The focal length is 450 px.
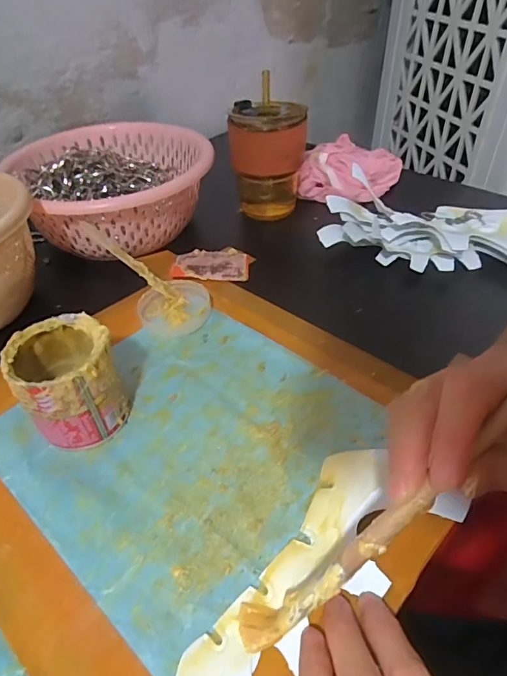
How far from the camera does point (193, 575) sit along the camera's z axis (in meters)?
0.25

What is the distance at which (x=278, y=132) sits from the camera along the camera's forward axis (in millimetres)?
465

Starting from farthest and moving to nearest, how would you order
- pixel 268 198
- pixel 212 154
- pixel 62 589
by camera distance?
pixel 268 198
pixel 212 154
pixel 62 589

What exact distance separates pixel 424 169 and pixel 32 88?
630 mm

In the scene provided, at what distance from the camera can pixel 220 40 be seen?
67.5 centimetres

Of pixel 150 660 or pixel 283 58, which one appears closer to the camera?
pixel 150 660

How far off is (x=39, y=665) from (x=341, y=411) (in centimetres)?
23.5

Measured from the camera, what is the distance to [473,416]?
193mm

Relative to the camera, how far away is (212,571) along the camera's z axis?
0.818 ft

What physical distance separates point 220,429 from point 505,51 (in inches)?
25.99

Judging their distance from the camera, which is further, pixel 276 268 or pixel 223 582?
pixel 276 268

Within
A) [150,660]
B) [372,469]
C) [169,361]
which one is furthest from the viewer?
[169,361]

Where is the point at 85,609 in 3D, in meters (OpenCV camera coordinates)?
(-0.091, 0.148, 0.235)

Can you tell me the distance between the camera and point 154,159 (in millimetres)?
578

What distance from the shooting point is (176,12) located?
2.004 feet

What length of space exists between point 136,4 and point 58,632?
2.156 feet

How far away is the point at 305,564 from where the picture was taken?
24.7cm

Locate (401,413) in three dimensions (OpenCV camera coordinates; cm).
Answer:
(6.9, 3.5, 21.0)

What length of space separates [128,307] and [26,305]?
9.7 centimetres

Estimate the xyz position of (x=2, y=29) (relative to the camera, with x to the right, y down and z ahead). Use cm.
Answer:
(-27.1, -33.1, 49.2)

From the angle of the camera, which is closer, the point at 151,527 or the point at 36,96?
the point at 151,527

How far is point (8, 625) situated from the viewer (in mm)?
228

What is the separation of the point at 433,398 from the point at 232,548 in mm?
146
